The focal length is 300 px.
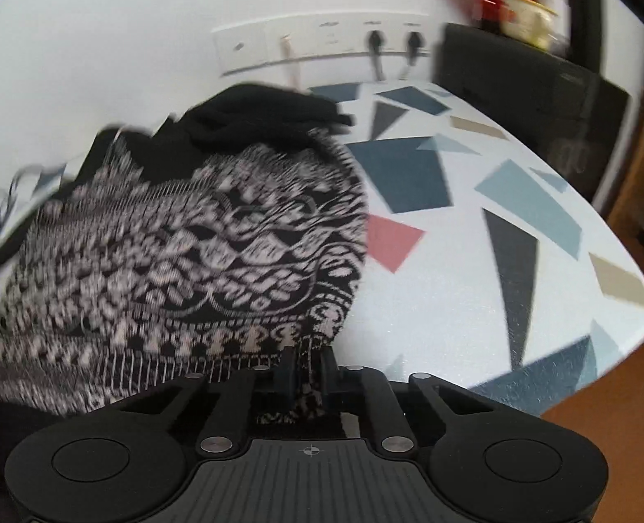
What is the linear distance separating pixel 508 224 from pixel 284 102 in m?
0.282

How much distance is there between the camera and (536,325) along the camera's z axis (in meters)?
0.176

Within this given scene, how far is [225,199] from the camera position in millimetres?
281

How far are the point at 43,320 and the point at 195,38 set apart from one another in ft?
1.709

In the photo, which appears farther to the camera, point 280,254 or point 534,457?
point 280,254

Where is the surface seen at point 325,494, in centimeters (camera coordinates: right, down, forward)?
(0.1, 3.9, 4.1)

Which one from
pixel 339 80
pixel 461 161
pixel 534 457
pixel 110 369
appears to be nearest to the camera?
pixel 534 457

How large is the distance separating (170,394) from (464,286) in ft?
0.638

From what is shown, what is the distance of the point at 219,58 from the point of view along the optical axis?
0.467 m

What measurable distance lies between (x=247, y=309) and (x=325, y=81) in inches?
20.88

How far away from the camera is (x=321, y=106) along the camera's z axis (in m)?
0.348

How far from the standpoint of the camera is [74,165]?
1.533ft

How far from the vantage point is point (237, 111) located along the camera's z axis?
336 millimetres

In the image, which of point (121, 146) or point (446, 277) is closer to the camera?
point (446, 277)

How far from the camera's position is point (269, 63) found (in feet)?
1.638

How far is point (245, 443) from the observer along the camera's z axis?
2.17 inches

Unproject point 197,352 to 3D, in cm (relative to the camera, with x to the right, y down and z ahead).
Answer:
(-7.8, 5.6, 17.7)

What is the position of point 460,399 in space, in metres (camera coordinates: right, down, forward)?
(0.040, 0.038, 0.074)

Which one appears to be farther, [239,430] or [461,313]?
[461,313]

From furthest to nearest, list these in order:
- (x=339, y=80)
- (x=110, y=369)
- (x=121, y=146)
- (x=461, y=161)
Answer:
(x=339, y=80), (x=121, y=146), (x=461, y=161), (x=110, y=369)

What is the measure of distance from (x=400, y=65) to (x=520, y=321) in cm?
58.3

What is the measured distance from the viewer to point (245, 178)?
29.9 centimetres

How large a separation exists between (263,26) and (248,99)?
260 millimetres
